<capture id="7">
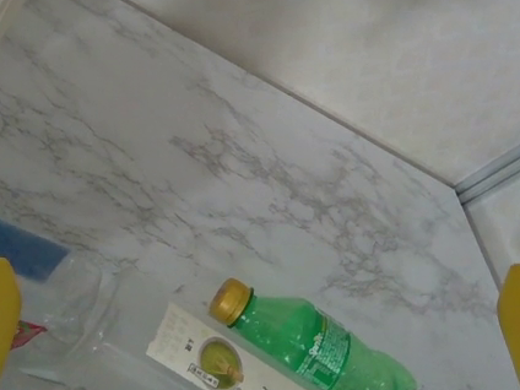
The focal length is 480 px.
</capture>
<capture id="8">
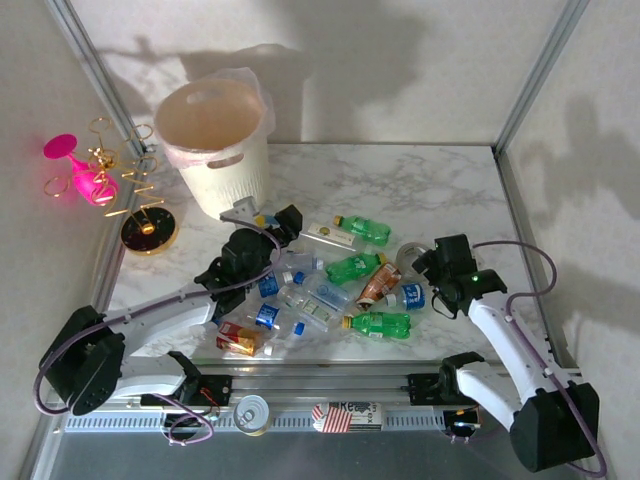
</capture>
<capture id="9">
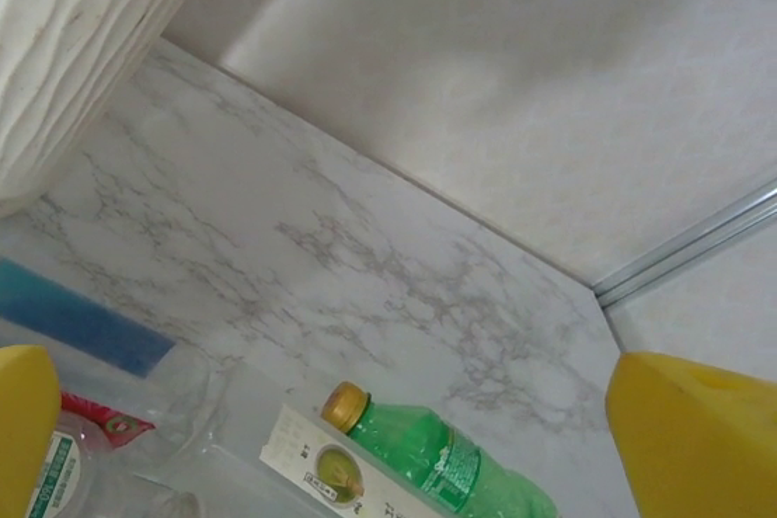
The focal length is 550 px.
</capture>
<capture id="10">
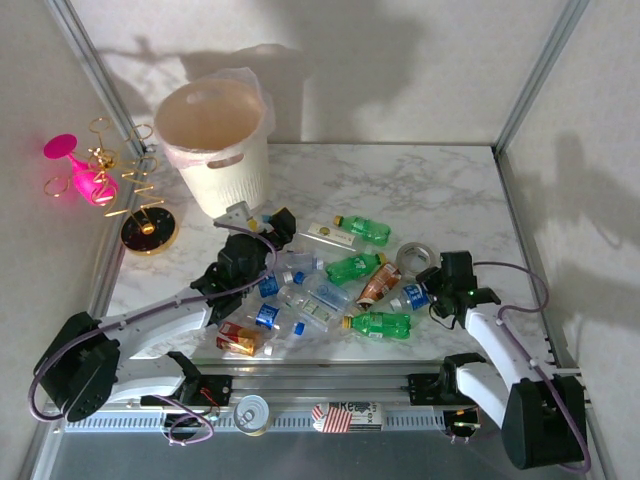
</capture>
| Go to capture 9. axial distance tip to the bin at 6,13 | 11.8 cm |
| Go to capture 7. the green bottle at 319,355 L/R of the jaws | right |
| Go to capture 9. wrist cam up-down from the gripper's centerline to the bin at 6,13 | up: 4.0 cm |
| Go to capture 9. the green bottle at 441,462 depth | 32.3 cm |
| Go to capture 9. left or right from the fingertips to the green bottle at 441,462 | right |
